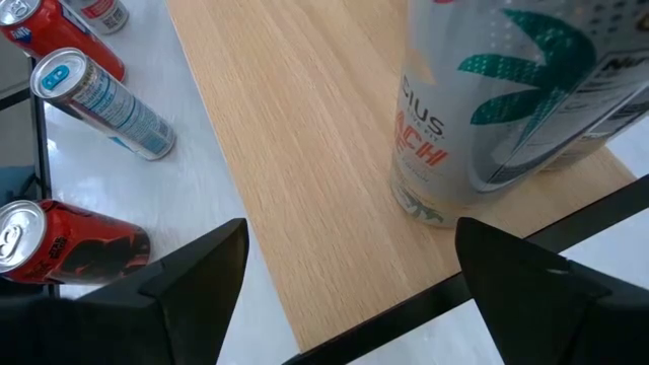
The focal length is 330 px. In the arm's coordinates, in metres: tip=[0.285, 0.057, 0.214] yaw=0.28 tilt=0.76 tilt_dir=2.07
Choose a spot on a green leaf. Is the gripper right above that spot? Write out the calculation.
Green leaf: at (487, 113)
Spot straight below the gripper: (371, 265)
Error right in the image ≈ 0.036 m
Error up in the image ≈ 0.022 m
Image right, in the arm's axes = (cos(yaw), sin(yaw)) = (cos(0.28), sin(0.28)) = (0.961, 0.276)
Image up, in the arm's axes = (-sin(yaw), cos(yaw)) = (-0.276, 0.961)
Move = error right · image right + error up · image up = 0.036 · (0.961, 0.276) + 0.022 · (-0.276, 0.961) = (0.029, 0.031) m
Goal = tip + move = (0.285, 0.057) + (0.029, 0.031) = (0.314, 0.088) m
Distance to move = √(0.029² + 0.031²) = 0.042 m
Lined up (within 0.02 m)? 0.042 ≥ 0.02, so no
